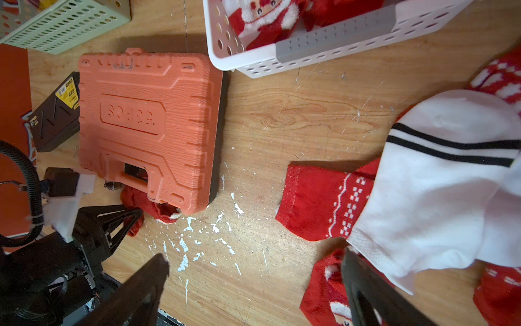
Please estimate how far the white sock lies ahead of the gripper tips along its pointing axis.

Around 0.064 m.

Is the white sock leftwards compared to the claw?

No.

